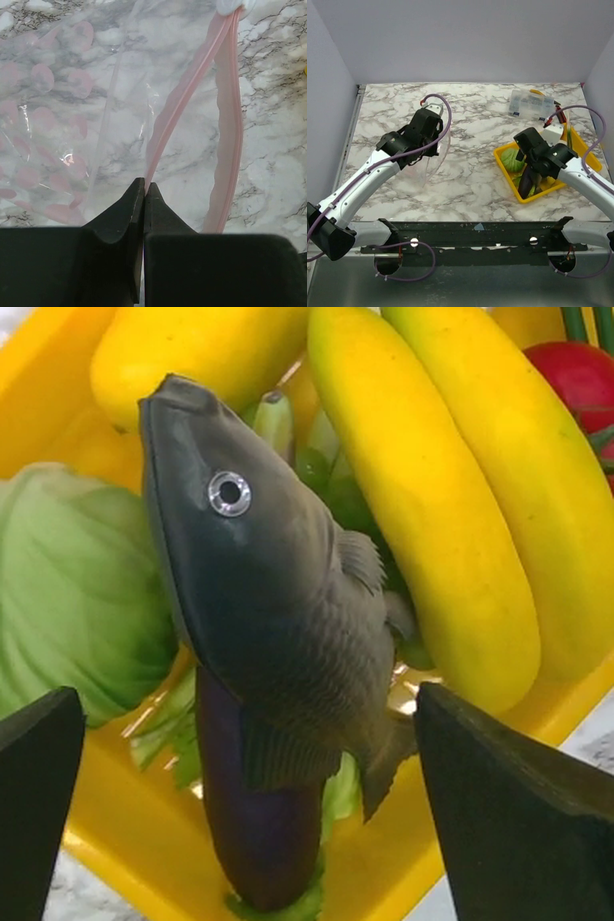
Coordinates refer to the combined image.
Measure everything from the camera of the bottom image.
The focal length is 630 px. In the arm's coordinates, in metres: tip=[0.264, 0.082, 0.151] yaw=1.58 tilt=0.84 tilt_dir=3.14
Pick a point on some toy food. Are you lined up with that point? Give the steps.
Toy food: pixel (430, 520)
Where the gripper would land if it went straight down: (248, 692)
Error right in the image ≈ 0.054 m
Error up in the image ≈ 0.048 m
Image right, in the arm's axes = (cos(yaw), sin(yaw)) = (cos(1.58), sin(1.58)) = (-0.009, 1.000)
Image up, in the arm's axes = (-sin(yaw), cos(yaw)) = (-1.000, -0.009)
Move = error right · image right + error up · image up = 0.054 · (-0.009, 1.000) + 0.048 · (-1.000, -0.009) = (-0.048, 0.054) m
New position = tip + move = (0.264, 0.082) + (-0.048, 0.054) = (0.216, 0.136) m
Length of the move = √((-0.048)² + 0.054²) = 0.072 m
Lined up (within 0.02 m)? 0.072 ≥ 0.02, so no
